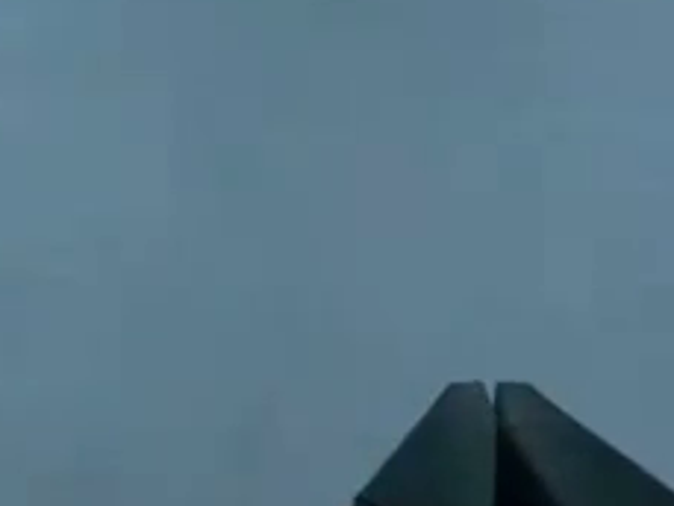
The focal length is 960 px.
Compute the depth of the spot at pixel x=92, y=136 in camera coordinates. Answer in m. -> 0.241
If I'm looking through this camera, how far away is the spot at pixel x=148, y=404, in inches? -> 7.3
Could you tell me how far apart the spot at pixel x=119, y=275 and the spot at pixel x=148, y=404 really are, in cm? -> 3.5
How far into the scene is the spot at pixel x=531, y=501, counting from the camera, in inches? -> 3.2
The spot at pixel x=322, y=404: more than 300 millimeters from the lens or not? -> nope
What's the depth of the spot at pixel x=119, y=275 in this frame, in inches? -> 8.2
